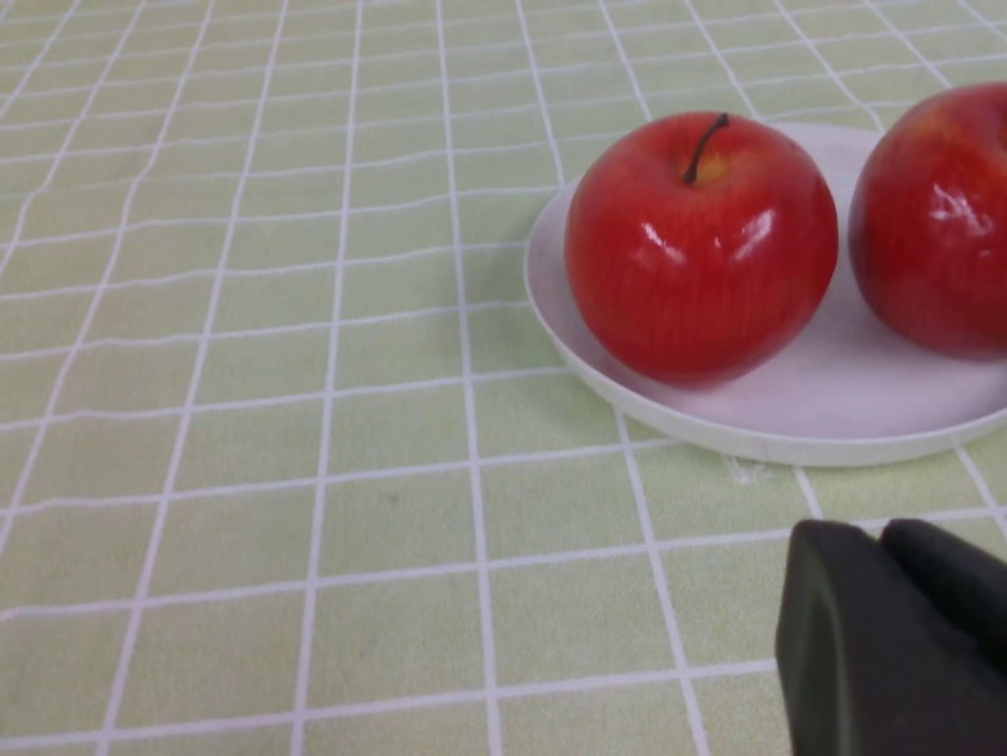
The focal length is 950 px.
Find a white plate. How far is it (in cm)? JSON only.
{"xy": [817, 419], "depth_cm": 29.7}
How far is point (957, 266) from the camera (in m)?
0.271
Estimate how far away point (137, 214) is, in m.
0.431
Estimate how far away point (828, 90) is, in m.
0.457
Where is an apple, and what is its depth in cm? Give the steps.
Location: (700, 246)
Edge pixels: (601, 343), (798, 146)
Size in the image = sqrt((798 - 601)**2 + (343 - 146)**2) = 279 px
Actual size ~ 8.1 cm
Distance from the camera = focal length * actual size / size in the image = 950 * 8.1 / 279 = 27.6 cm
